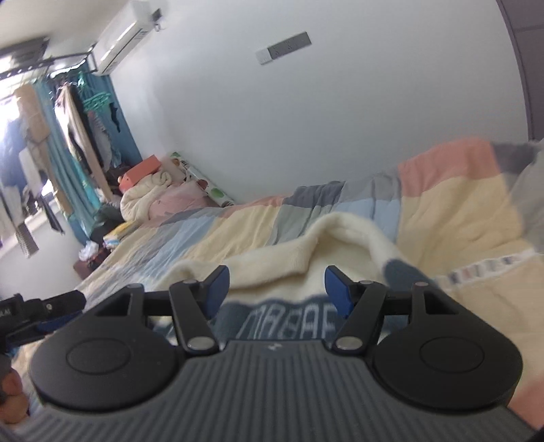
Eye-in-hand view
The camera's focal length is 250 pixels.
How far does the camera sit from the air conditioner at (126, 37)? I need it in m.

Approx. 1.38 m

For the log: distance between the sweater at (306, 258) and point (382, 39)? I need it in m.

Approx. 1.32 m

the depth at the sweater at (306, 258)? I need it in m.

Approx. 0.36 m

I want the one farther from the camera, point (94, 50) or the quilt at (459, 211).

Point (94, 50)

From the air conditioner at (126, 37), how far is the quilt at (459, 211)? I need it in m.

Approx. 2.27 m

